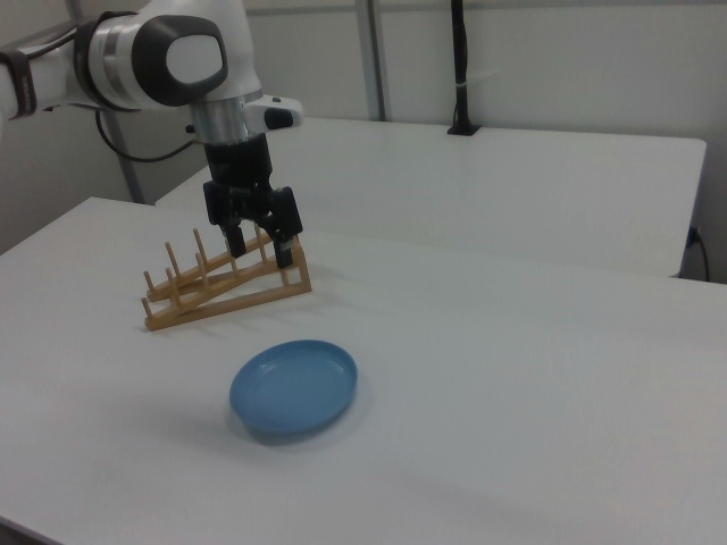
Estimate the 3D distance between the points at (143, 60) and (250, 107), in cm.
14.1
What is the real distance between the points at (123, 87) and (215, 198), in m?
0.22
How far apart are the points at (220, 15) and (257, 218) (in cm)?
23.5
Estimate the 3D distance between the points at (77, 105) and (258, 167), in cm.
20.8
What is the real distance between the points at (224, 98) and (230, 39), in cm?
6.4
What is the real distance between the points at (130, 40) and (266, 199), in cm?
23.9
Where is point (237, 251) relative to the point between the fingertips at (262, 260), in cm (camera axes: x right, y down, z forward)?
-3.7, -1.3, 2.2
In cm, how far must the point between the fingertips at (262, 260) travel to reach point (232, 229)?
5.9
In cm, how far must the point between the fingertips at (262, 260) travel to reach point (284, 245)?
6.5
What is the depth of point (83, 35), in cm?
72.5
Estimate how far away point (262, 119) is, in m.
0.79
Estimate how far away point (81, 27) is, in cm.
74.1
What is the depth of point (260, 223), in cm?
84.1
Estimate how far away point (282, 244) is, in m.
0.85
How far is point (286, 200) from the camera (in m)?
0.82
